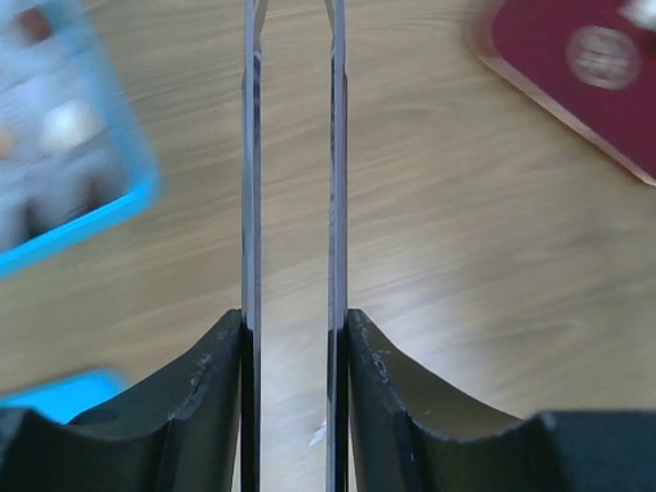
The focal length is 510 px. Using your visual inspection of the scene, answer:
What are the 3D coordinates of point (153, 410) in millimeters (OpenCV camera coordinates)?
(-27, 25, 75)

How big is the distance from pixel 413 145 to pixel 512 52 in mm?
125

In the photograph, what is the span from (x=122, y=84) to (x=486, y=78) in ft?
0.998

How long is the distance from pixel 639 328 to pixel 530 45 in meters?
0.273

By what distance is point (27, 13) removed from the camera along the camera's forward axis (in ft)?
1.147

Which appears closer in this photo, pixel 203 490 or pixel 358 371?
pixel 203 490

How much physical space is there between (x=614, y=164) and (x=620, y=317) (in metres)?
0.138

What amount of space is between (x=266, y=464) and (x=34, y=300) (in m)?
0.220

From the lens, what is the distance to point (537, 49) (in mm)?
459

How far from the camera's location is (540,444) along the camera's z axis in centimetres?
3.8

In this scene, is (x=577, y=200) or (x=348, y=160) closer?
(x=348, y=160)

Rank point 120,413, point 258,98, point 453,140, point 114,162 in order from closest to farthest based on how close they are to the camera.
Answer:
point 120,413 < point 114,162 < point 258,98 < point 453,140

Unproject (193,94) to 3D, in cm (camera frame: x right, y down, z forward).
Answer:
(-10.7, -11.9, 39.6)

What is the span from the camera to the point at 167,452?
0.206 ft

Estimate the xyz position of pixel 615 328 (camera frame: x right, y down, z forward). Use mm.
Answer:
(258, 74, 463)

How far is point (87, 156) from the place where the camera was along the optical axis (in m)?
0.358

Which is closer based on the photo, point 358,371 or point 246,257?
point 358,371

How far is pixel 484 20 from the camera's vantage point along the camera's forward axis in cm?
45.1

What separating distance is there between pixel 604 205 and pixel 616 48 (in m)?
0.144

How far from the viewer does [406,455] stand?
0.067 m

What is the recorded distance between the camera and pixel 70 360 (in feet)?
1.207

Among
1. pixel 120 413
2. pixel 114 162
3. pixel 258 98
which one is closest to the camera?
pixel 120 413

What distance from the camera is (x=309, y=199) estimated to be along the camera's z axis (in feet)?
1.351
